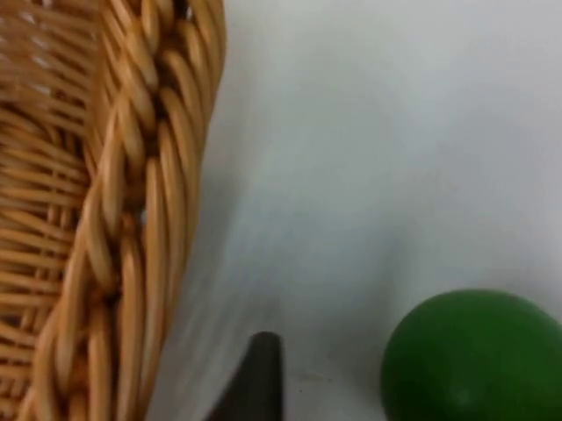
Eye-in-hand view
Query: whats closer to the camera the green ball seen at (471, 354) or the surface at (351, 173)
Result: green ball seen at (471, 354)
Query: How far away does the surface at (417, 108) sit from the point where this was shot? (in inches) No need to be exact. Digits only.
Result: 6
Query: How much extra distance from the camera does the surface at (386, 103) have compared with the surface at (279, 360)? (in inches) No need to be exact. Digits only.
Result: 2
Query: I'd like to know the distance between the surface at (386, 103) and the green ball seen at (471, 354). (in inches) No need to be exact. Digits only.
Result: 3
Query: Need depth of the surface at (367, 346) from the camera. (in inches) No need to be exact. Digits only.
Result: 5
